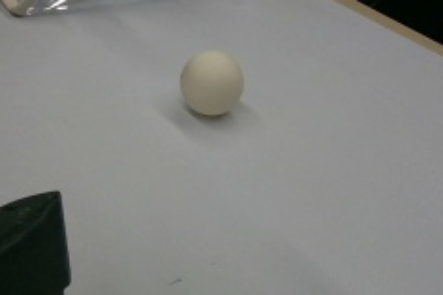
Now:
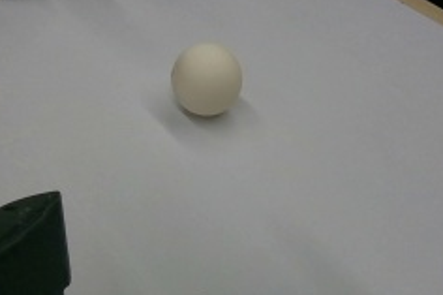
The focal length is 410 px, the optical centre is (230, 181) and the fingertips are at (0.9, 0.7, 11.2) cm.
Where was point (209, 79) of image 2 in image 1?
[215, 81]
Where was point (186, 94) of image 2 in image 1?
[194, 95]
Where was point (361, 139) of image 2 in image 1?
[354, 140]
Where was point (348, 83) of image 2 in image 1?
[340, 93]
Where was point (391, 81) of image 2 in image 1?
[379, 92]
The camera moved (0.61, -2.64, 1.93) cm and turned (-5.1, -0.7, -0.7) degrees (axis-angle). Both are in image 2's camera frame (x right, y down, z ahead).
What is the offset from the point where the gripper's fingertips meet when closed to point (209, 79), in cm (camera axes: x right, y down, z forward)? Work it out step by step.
In image 1: (215, 81)
Lens distortion: small
Corrected for the turn = (215, 81) rotated by (5.1, 0.7, 0.7) degrees = (221, 41)
Shift in y = 41 - 79 = -38 px
Pixels from centre = 41 - 181 = -140 px
Depth = (focal length * move down - pixels from centre * move ahead) / shift = (410 * (-2.64) - (-140) * 1.93) / (-38) = (-1082.4 - (-270.2)) / (-38) = -812.2 / (-38) = 21.4 cm
Right of the camera = (x - centre x) * depth / focal length = (209 - 230) * 21.4 / 410 = -1.1 cm
Down from the camera = (y - centre y) * depth / focal length = (79 - 181) * 21.4 / 410 = -5.3 cm
Offset = (right, down, depth) - fingertips = (-1.1, -5.3, 21.4) - (0.9, 0.7, 11.2) = (-2.0, -6.0, 10.2) cm
Between the fingers? no
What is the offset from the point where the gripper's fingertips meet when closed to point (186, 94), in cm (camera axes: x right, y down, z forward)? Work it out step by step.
In image 1: (194, 95)
Lens distortion: small
Corrected for the turn = (194, 95) rotated by (5.1, 0.7, 0.7) degrees = (200, 56)
Shift in y = 56 - 94 = -38 px
Pixels from centre = 56 - 181 = -125 px
Depth = (focal length * move down - pixels from centre * move ahead) / shift = (410 * (-2.64) - (-125) * 1.93) / (-38) = (-1082.4 - (-241.25)) / (-38) = -841.15 / (-38) = 22.1 cm
Right of the camera = (x - centre x) * depth / focal length = (186 - 230) * 22.1 / 410 = -2.4 cm
Down from the camera = (y - centre y) * depth / focal length = (94 - 181) * 22.1 / 410 = -4.7 cm
Offset = (right, down, depth) - fingertips = (-2.4, -4.7, 22.1) - (0.9, 0.7, 11.2) = (-3.3, -5.4, 10.9) cm
Between the fingers? no
